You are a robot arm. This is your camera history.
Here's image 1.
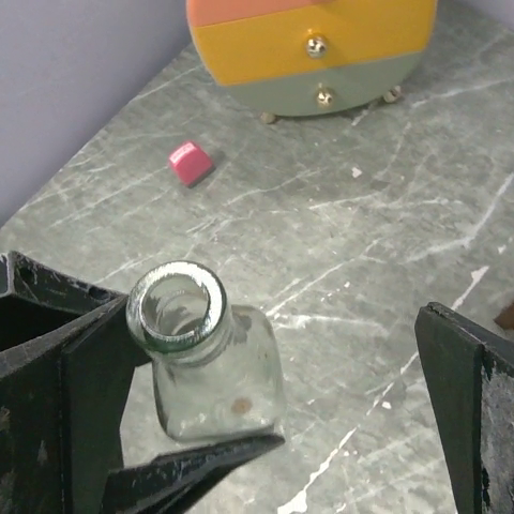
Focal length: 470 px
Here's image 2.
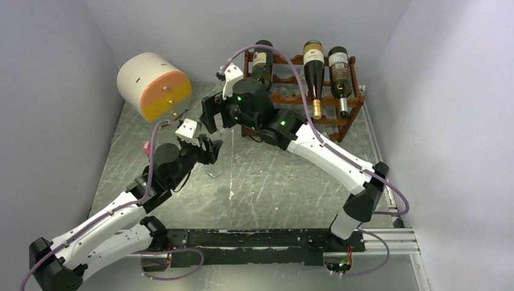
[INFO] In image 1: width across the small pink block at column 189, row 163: 44mm
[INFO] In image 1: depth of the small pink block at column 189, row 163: 543mm
